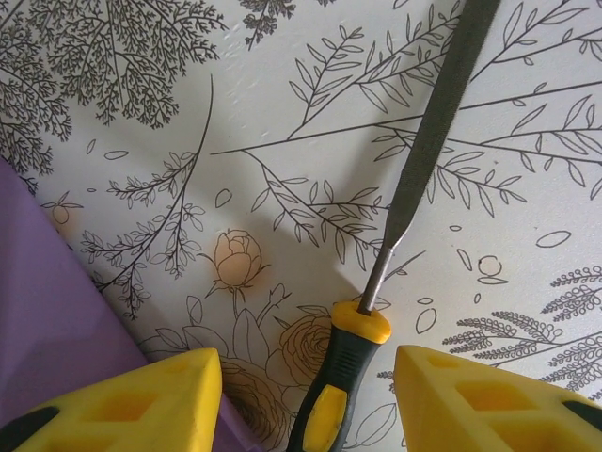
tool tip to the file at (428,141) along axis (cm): 2.5
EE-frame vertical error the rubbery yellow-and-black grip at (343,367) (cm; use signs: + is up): -1.0
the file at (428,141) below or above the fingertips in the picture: above
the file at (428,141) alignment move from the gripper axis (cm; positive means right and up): (3.1, 5.1)
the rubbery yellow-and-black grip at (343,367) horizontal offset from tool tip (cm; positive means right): 1.0
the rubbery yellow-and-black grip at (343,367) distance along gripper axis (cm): 0.9
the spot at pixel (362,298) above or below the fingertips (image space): above
